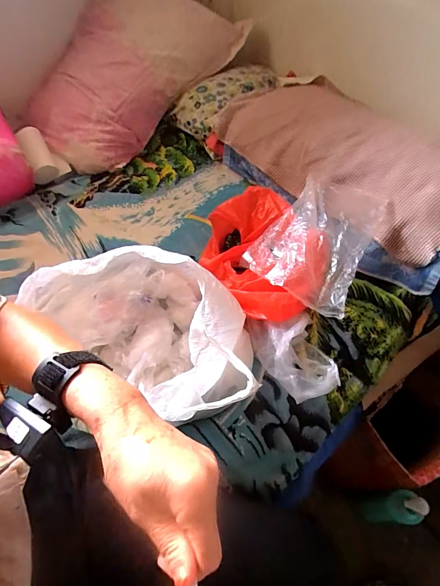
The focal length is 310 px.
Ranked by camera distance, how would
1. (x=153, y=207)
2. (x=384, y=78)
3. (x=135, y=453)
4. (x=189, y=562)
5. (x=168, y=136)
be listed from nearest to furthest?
(x=189, y=562)
(x=135, y=453)
(x=153, y=207)
(x=168, y=136)
(x=384, y=78)

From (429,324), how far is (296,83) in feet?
2.341

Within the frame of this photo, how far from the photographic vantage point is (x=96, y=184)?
0.849 meters

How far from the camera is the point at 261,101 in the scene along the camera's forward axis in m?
0.835

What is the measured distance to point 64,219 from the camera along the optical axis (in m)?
0.781

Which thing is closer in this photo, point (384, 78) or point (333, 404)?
point (333, 404)

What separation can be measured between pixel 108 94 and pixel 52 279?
1.708ft

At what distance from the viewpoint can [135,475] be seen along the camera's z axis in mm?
225

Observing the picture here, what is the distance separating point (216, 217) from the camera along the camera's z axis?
0.717m

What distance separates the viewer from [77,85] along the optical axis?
81.1cm

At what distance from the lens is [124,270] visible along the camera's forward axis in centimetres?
57.8

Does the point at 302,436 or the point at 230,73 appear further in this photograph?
the point at 230,73

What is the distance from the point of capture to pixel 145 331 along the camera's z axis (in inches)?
22.51

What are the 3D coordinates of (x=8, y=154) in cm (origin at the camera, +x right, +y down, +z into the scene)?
(-49.5, -32.5, 73.6)

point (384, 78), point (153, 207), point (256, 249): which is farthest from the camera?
point (384, 78)

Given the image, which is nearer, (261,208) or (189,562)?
(189,562)

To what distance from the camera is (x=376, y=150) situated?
2.265 ft

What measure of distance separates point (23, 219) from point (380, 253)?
834 millimetres

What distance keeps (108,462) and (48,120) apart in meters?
0.937

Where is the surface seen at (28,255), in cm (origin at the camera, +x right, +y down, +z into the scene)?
(-43.4, -8.6, 71.0)

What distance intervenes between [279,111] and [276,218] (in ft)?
1.168

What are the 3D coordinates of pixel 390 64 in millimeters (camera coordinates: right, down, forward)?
(692, -933, 1279)

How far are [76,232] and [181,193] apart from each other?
0.281 meters
